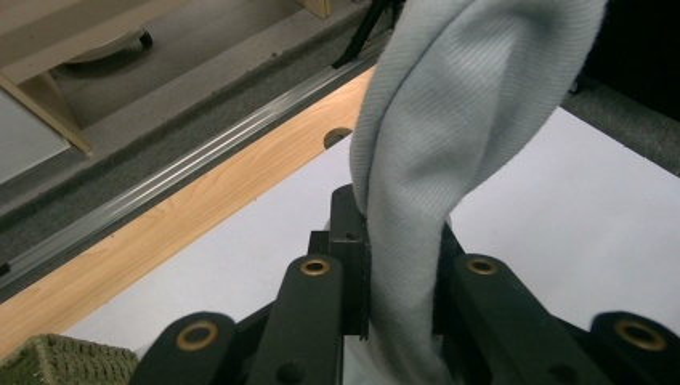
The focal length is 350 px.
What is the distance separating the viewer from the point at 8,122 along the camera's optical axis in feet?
3.566

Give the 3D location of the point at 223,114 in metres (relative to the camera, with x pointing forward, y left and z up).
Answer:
(1.383, 0.464, 0.311)

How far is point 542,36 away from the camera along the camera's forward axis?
0.194 ft

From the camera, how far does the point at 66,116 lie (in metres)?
1.349

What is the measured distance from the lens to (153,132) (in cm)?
135.4

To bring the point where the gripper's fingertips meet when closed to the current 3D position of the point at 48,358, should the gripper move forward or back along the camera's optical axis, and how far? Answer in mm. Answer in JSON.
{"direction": "forward", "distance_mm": 138}

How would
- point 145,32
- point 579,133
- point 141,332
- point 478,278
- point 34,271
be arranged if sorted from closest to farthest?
point 478,278 → point 141,332 → point 579,133 → point 34,271 → point 145,32

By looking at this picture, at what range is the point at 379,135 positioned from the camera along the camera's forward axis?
0.072m

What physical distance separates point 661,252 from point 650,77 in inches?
41.82

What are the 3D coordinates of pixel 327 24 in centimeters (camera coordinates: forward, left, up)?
(158.6, 5.7, 76.8)

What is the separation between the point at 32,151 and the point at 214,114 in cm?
61.3

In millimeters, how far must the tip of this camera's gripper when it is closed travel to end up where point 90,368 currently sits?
305

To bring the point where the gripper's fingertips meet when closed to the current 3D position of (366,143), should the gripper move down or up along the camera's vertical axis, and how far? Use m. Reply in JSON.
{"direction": "up", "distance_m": 0.018}

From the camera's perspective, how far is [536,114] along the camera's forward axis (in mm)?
68

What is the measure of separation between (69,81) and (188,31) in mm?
565

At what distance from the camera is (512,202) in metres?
0.407

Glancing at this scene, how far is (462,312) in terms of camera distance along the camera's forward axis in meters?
0.067

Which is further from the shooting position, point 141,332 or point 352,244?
point 141,332

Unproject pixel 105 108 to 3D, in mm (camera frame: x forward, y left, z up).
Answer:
(1431, 975, 350)

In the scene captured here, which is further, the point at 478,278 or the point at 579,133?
the point at 579,133

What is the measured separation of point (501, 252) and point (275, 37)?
149.3 cm

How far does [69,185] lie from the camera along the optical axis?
1.260m

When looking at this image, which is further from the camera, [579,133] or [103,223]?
[103,223]

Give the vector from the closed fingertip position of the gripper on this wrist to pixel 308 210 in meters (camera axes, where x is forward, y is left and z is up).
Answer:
(0.312, 0.048, -0.015)

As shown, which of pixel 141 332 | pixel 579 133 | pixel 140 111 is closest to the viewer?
pixel 141 332

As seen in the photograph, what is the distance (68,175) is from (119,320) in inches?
45.30

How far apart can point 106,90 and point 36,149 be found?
0.417m
